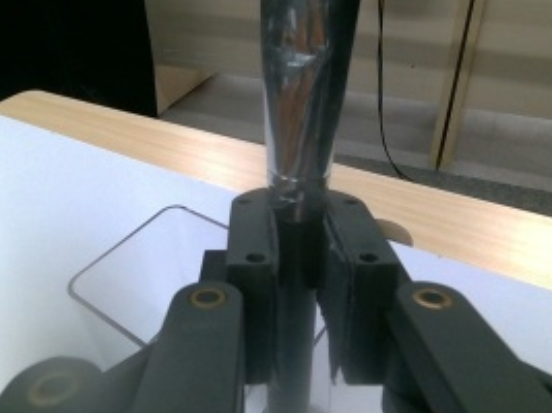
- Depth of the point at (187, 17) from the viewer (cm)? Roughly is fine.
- 159 centimetres
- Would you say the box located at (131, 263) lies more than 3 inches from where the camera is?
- yes
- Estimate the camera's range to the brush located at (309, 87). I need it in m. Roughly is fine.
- 0.07 metres
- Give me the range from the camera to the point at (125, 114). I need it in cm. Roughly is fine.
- 53 centimetres
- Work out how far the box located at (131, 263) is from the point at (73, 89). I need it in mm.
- 1264 millimetres
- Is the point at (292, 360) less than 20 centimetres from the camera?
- yes
